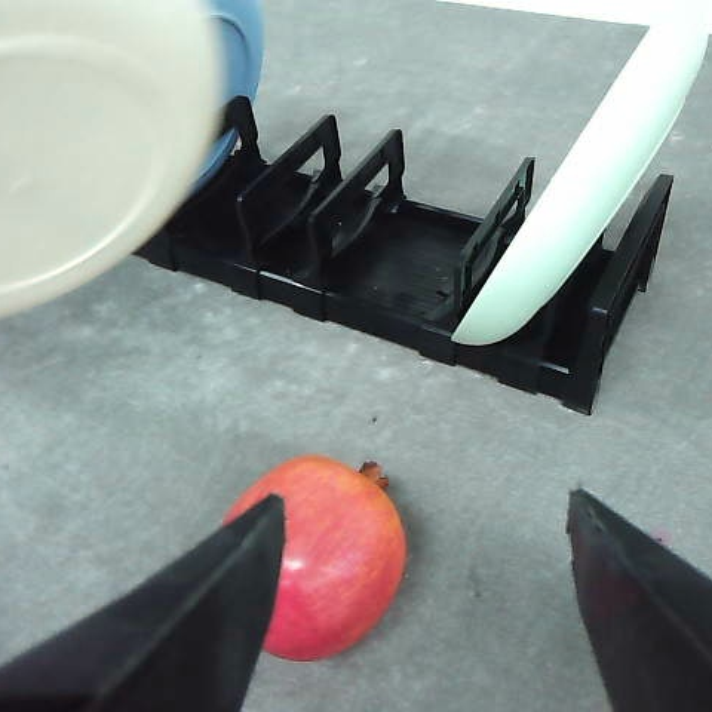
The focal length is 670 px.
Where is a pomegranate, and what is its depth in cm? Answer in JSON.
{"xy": [331, 556], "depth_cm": 25.2}
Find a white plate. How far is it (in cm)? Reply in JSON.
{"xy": [57, 147], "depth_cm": 26.8}
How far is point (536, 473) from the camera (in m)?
0.34
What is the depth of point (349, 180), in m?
0.39
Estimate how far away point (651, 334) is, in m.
0.40
